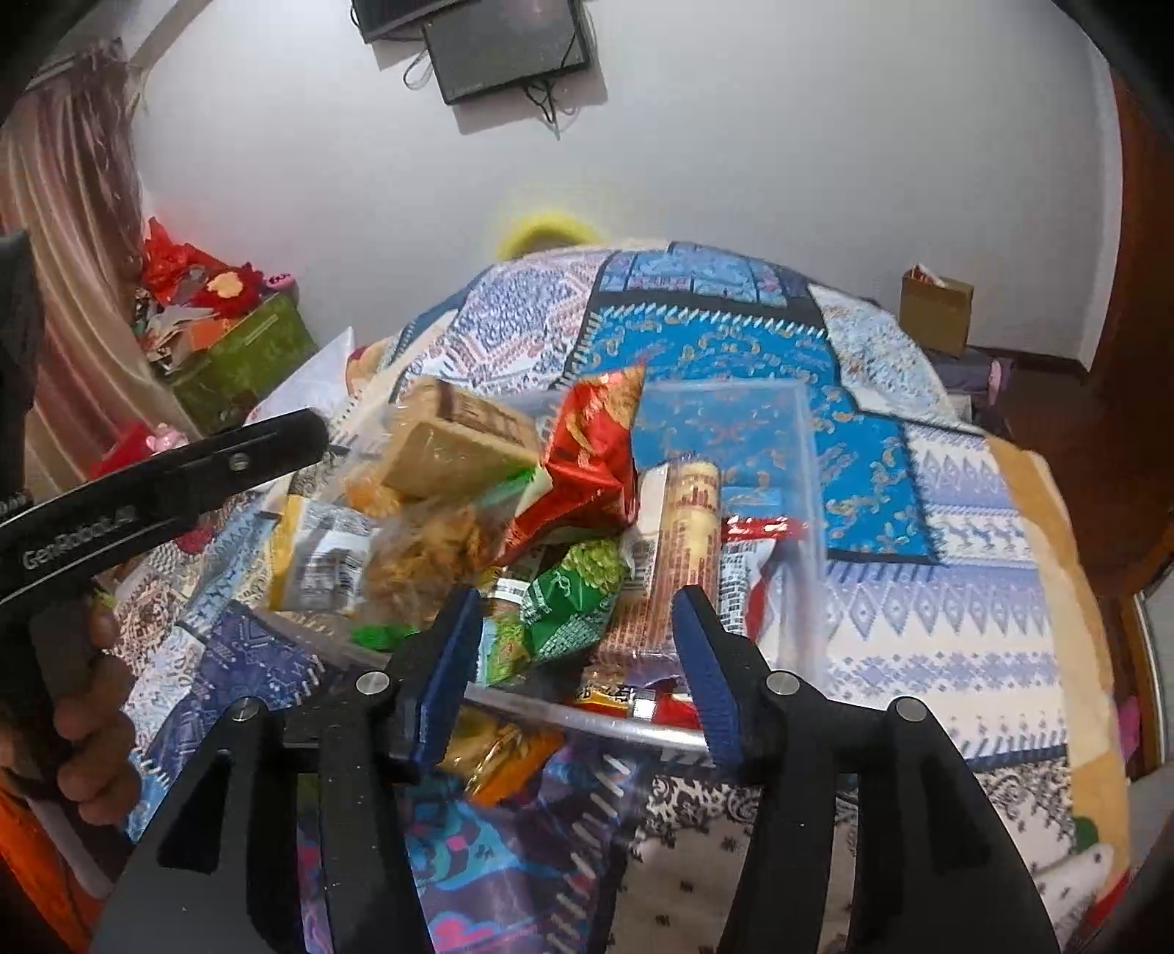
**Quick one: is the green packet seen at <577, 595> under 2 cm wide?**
no

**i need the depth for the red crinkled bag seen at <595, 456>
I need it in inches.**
Somewhere near 6.8 in.

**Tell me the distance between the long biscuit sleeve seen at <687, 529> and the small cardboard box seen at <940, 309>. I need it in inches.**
44.8 in or so.

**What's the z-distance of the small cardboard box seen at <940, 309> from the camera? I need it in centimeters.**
Approximately 77.9 cm.

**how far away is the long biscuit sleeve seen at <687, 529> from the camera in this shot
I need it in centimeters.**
Depth: 18.1 cm.

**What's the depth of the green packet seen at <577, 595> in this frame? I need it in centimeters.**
Estimated at 16.6 cm.

